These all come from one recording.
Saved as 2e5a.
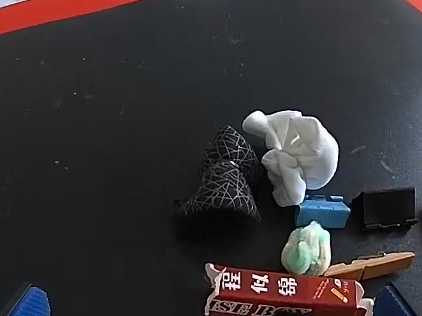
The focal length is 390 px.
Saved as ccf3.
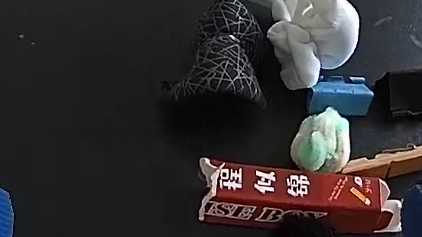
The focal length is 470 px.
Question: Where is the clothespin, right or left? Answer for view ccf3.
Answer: Right.

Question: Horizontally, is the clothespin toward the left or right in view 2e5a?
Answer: Right.

